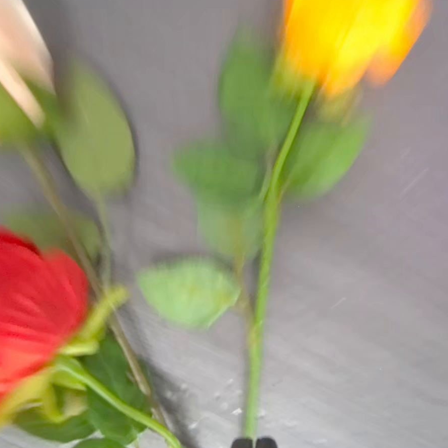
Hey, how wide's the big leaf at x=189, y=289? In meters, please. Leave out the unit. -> 0.046
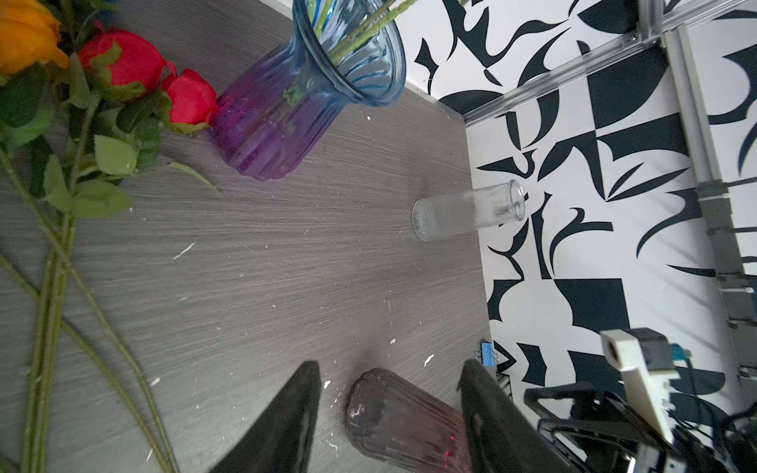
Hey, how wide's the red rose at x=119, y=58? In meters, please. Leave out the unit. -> 0.052
